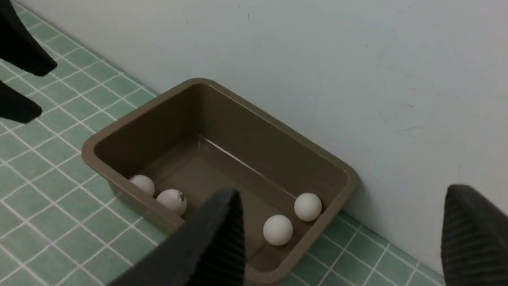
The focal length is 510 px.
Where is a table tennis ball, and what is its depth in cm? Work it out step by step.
Pixel: (278, 225)
Opposite edges: (264, 237), (291, 223)
Size in the image = √((291 − 264)² + (237 − 223)²) = 30 px
Real size ≈ 3.9 cm
Depth = focal length × real size ÷ size in the image = 510 × 3.9 ÷ 30 = 66.3 cm
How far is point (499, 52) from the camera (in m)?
0.538
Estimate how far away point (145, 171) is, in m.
0.737
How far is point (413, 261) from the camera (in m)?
0.734
